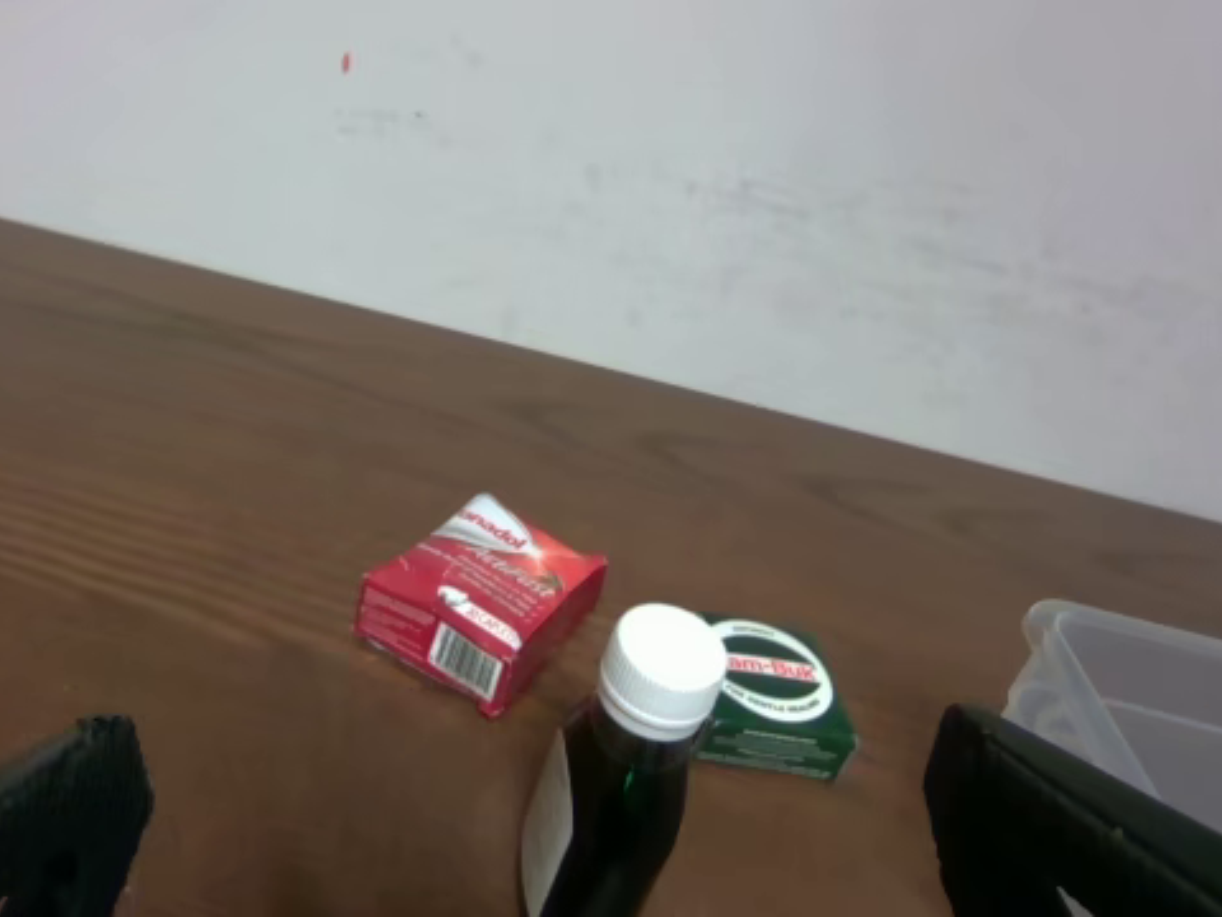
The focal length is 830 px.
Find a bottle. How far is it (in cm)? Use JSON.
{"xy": [609, 790], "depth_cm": 21.4}
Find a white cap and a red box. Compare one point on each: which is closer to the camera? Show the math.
White cap: at (668, 653), depth ~ 20.4 cm
Red box: at (474, 602), depth ~ 31.8 cm
Depths: 20.4 < 31.8
Closer: white cap
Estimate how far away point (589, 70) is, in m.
0.522
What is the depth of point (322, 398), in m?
0.499
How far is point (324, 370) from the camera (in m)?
0.531
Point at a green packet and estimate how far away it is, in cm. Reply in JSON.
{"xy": [780, 724], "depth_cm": 31.5}
